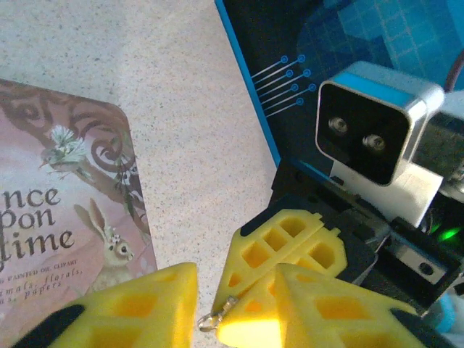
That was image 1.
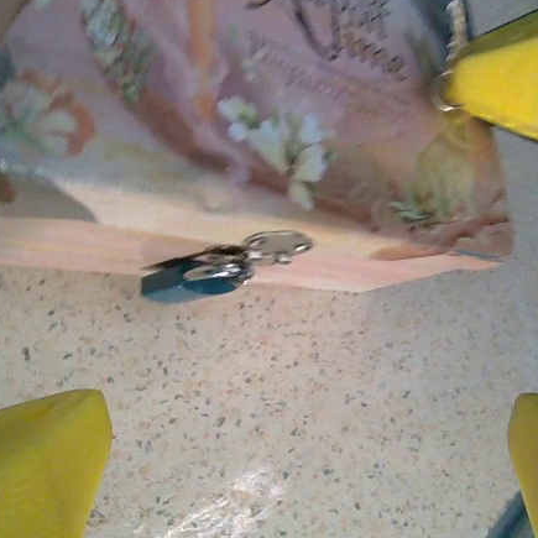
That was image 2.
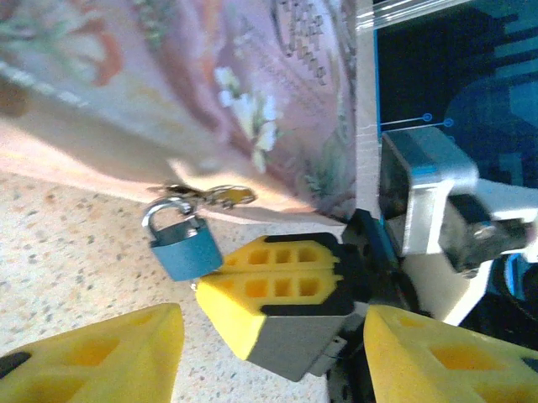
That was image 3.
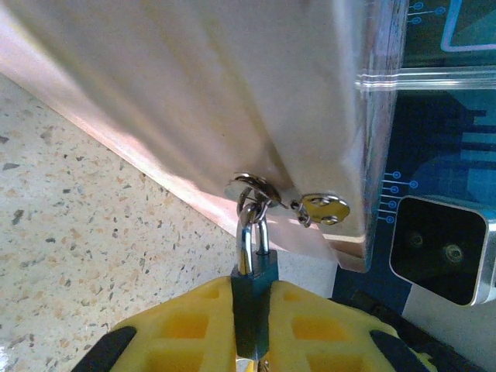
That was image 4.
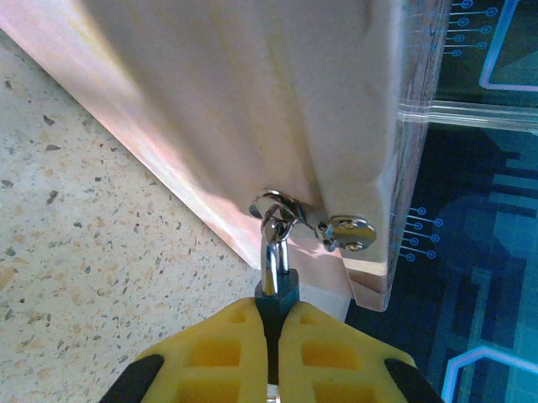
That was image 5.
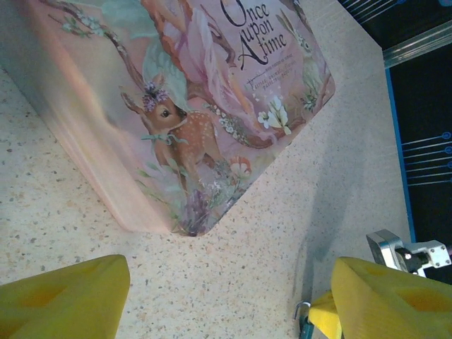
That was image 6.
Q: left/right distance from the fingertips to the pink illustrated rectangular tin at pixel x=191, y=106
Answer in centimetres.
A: left by 2.3
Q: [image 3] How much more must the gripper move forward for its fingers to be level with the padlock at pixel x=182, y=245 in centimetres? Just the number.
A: 4.1
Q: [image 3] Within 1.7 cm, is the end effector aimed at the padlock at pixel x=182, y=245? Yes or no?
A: no
